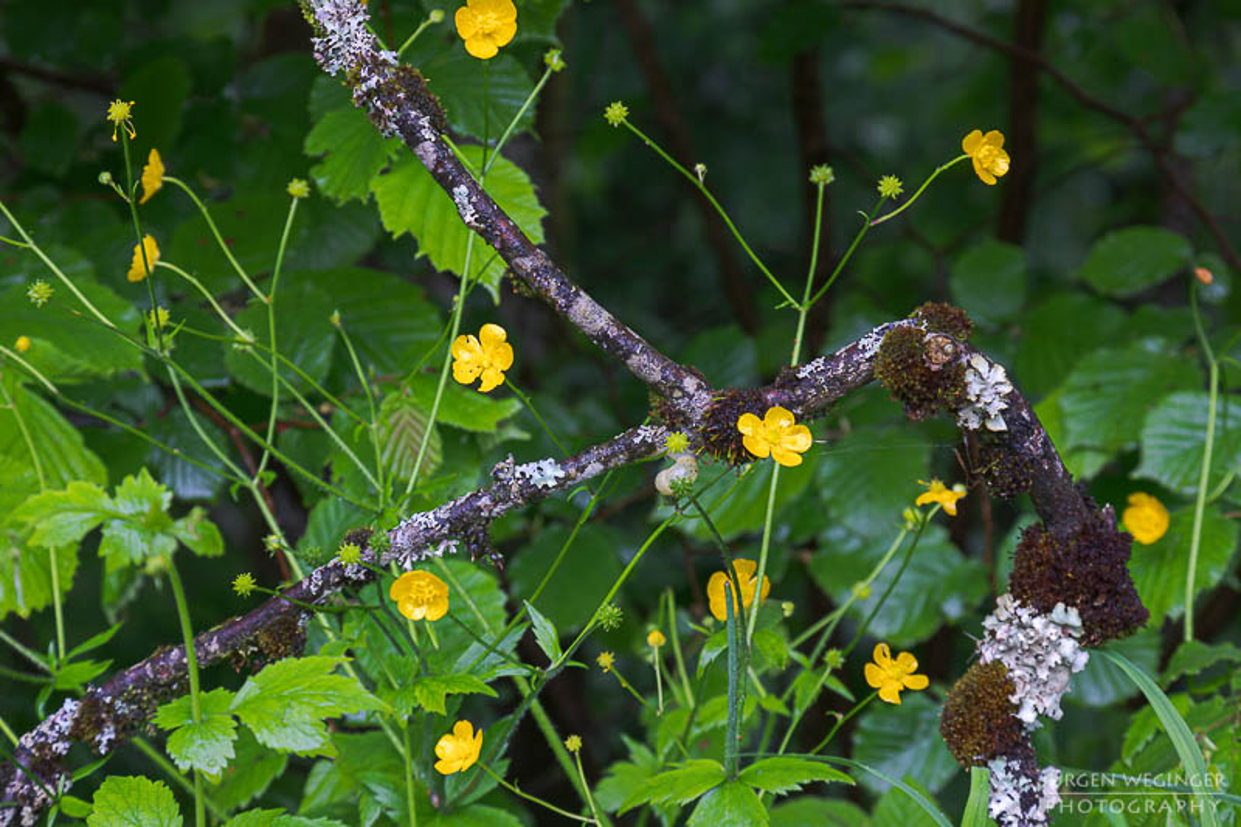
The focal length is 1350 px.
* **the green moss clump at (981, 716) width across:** 2.6 cm
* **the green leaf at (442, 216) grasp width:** 7.0 cm
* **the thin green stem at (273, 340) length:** 10.4 cm
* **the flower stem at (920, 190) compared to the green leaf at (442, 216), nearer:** the flower stem
